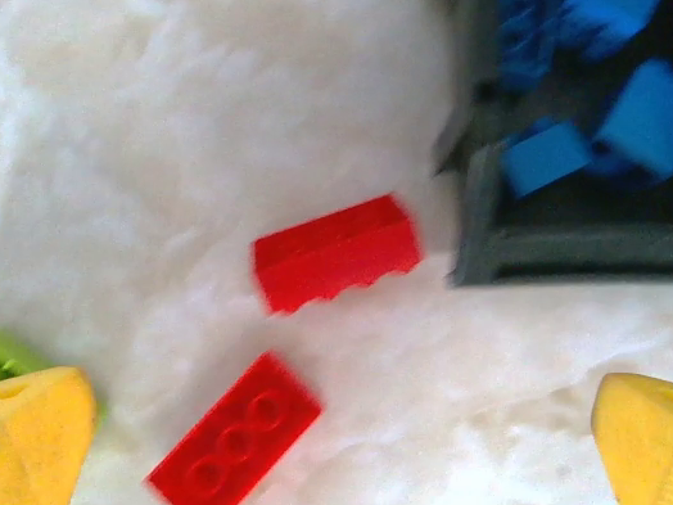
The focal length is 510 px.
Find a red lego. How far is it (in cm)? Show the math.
Location: (266, 410)
Endpoints: (206, 414), (266, 471)
Size in the image = √((266 − 206)² + (471 − 414)²) = 83 px
Physical size ≈ 3.1 cm
Depth = focal length × physical size / size in the image = 510 × 3.1 / 83 = 19.0 cm
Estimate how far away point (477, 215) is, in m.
0.166
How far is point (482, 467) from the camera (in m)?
0.204
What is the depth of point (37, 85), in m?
0.241
